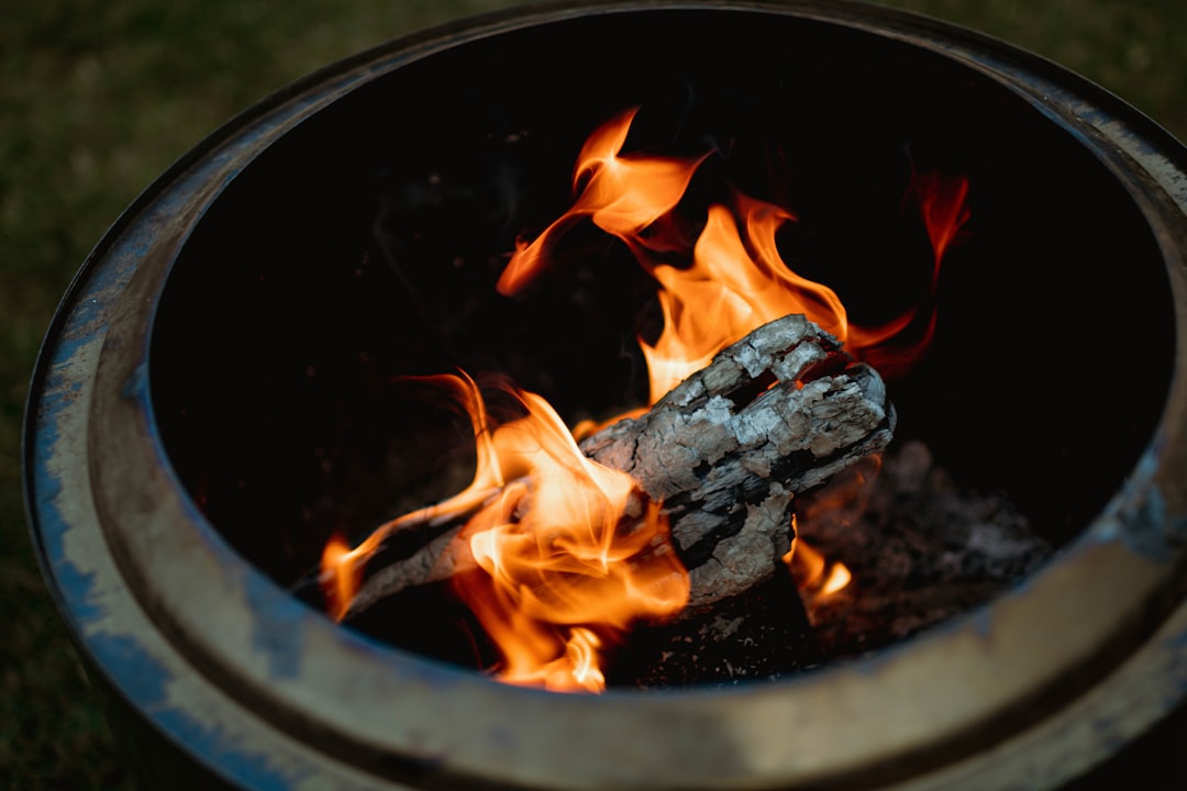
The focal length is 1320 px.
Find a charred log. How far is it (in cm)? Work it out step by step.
Position in the image: (708, 463)
Opposite edges: (346, 614), (884, 391)
Span in the image = √((884 − 346)² + (614 − 391)²) = 582 px
Actual span ≈ 25.0 cm
Distance from the camera = focal length × actual span ÷ span in the image = 1320 × 25.0 ÷ 582 = 56.7 cm
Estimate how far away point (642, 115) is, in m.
0.675
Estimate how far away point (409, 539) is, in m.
0.628
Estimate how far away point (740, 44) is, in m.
0.630
